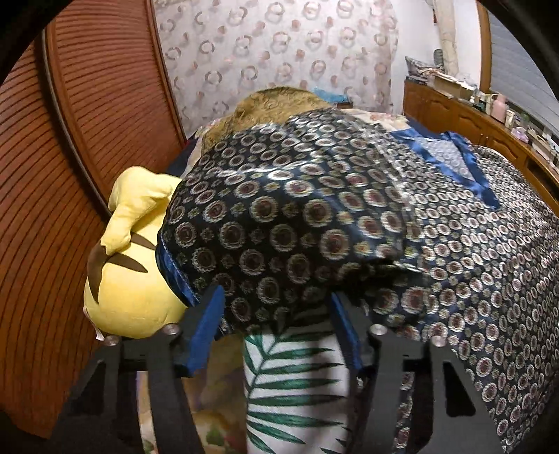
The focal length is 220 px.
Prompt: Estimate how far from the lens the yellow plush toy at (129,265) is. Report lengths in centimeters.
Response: 28.2

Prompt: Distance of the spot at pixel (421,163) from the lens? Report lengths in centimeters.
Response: 23.6

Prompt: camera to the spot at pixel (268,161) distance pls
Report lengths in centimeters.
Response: 16.6

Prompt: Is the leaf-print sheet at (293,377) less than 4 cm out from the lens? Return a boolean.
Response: false

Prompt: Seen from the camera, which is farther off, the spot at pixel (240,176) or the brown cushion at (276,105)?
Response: brown cushion at (276,105)

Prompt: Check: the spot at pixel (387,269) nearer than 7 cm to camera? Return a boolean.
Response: false

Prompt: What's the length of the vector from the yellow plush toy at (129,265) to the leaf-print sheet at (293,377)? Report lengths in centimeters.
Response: 30.4

